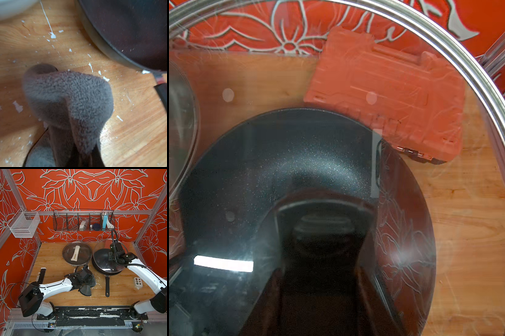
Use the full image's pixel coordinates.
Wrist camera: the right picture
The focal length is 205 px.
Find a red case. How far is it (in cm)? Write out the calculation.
Position in the image: (384, 97)
Edge pixels: (317, 63), (462, 119)
Apparent size = sqrt((462 - 317)^2 + (119 - 63)^2) = 155 px
Physical size: about 26.4 cm
Distance from the camera = focal length * physical size / apparent size = 205 * 26.4 / 155 = 34.9 cm
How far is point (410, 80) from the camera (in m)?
0.36
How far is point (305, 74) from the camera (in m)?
0.43
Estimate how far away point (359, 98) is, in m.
0.34
